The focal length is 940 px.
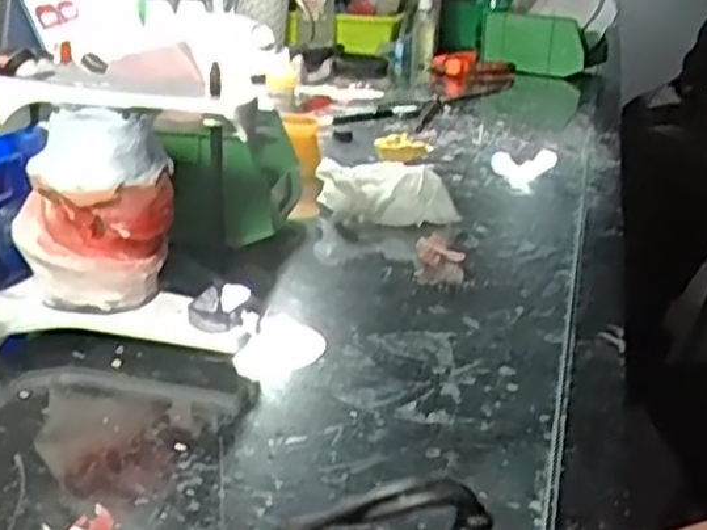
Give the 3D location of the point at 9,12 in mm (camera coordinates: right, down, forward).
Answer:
(-368, -271, 990)

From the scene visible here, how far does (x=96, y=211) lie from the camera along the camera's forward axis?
495 mm

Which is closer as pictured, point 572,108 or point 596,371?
point 596,371

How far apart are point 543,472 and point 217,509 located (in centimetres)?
14.8

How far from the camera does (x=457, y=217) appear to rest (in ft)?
2.481

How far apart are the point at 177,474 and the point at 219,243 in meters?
0.277

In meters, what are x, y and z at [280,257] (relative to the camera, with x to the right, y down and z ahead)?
(-0.057, -0.006, 0.721)

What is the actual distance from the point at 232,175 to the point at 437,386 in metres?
0.232

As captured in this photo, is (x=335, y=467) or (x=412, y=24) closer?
(x=335, y=467)

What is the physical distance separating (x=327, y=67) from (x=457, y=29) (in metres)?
0.513

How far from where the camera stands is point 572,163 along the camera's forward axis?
926 millimetres

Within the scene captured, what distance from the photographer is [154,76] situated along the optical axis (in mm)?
649

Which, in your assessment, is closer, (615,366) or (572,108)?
(615,366)

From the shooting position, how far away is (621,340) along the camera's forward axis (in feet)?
1.843

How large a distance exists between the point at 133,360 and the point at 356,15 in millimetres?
1239

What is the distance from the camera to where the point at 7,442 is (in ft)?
1.442

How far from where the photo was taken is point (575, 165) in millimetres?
920

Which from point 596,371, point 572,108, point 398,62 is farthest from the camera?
point 398,62

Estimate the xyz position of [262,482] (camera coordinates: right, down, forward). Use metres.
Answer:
(-0.040, 0.097, 0.417)

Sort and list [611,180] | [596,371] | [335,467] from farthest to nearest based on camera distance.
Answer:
[611,180], [596,371], [335,467]

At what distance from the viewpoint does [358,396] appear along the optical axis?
0.488 m

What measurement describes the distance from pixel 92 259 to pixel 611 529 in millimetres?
296

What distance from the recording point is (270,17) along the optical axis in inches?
59.19
